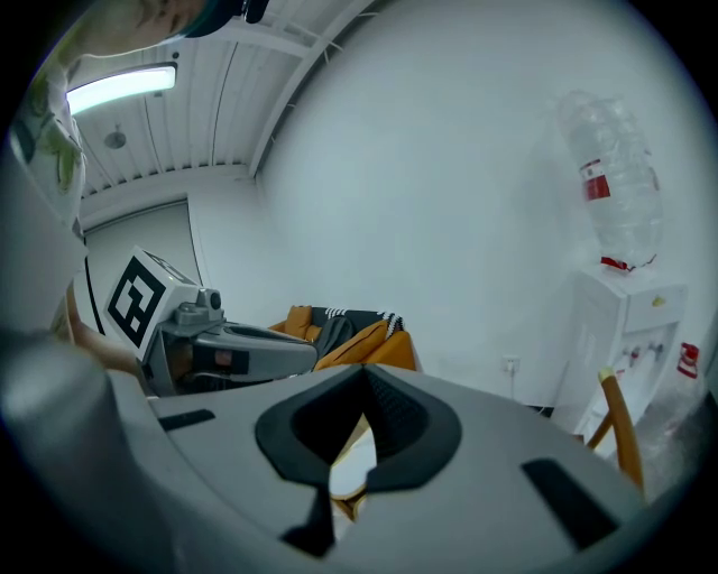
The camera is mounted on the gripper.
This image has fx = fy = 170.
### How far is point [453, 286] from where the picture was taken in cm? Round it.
about 75 cm

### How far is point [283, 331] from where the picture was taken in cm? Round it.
about 196 cm

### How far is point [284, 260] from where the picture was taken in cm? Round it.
about 222 cm

